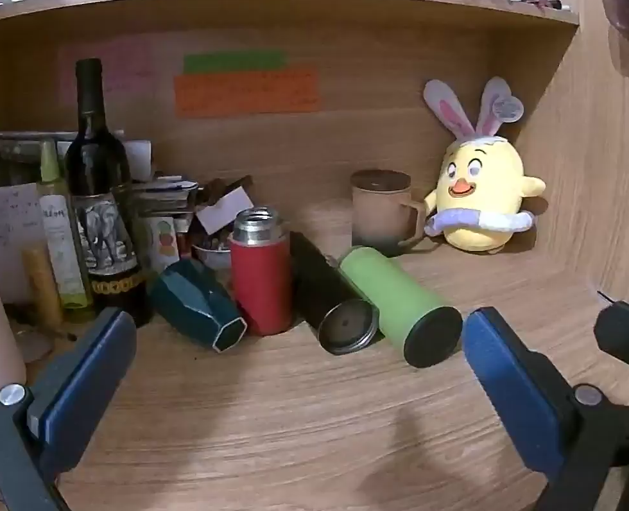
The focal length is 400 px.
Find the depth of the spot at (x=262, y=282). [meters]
It's about 0.390 m away.

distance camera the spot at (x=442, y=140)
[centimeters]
I'd estimate 63.9 cm.

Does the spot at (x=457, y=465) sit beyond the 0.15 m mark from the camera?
yes

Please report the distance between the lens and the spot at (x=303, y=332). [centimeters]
That's 42.7 cm.

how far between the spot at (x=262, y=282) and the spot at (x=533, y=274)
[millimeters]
Estimated: 390 mm.

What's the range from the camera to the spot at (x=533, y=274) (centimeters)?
Roughly 51.2 cm.

